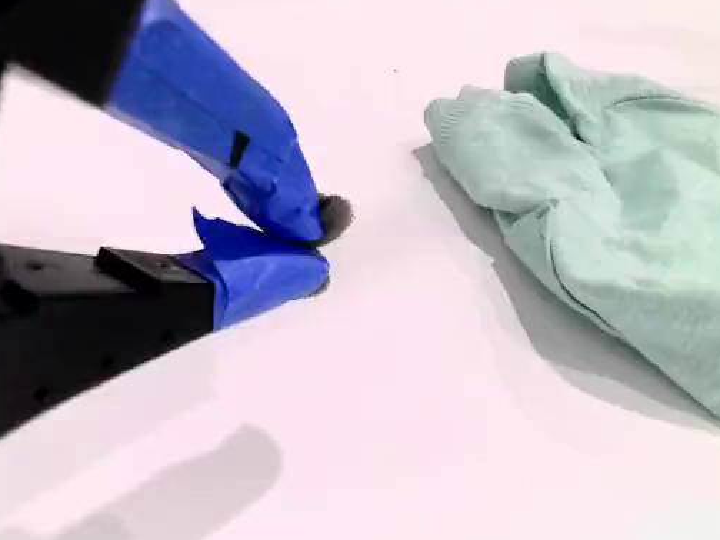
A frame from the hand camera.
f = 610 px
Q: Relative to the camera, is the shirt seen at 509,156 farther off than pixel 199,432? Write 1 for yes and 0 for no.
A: 1
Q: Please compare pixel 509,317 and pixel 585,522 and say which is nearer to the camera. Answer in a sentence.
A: Comparing pixel 509,317 with pixel 585,522, the nearer to the camera is pixel 585,522.
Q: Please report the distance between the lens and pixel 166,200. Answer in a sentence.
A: The distance from the camera to pixel 166,200 is 256 mm.
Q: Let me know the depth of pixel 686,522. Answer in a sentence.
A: The distance from the camera to pixel 686,522 is 143 mm.
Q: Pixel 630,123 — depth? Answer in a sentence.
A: Pixel 630,123 has a depth from the camera of 275 mm.
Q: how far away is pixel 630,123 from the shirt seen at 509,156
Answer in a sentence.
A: The direct distance between the shirt seen at 509,156 and pixel 630,123 works out to 70 mm.
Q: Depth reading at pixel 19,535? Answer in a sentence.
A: Relative to the camera, pixel 19,535 sits at a depth of 145 mm.
